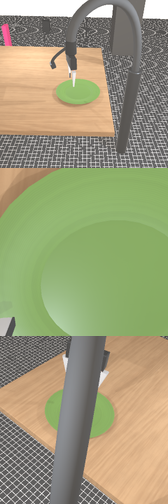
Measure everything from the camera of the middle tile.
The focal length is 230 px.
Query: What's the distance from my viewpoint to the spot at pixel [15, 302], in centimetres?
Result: It's roughly 21.4 cm from the lens.
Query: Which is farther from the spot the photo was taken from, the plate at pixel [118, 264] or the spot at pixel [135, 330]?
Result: the spot at pixel [135, 330]
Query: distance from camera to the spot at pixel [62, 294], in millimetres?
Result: Roughly 218 mm.
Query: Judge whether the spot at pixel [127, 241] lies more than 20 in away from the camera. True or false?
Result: False
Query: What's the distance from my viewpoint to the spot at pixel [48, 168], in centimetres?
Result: 17.4 cm or so.
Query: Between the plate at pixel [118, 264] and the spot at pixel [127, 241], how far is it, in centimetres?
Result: That's roughly 2.3 cm.
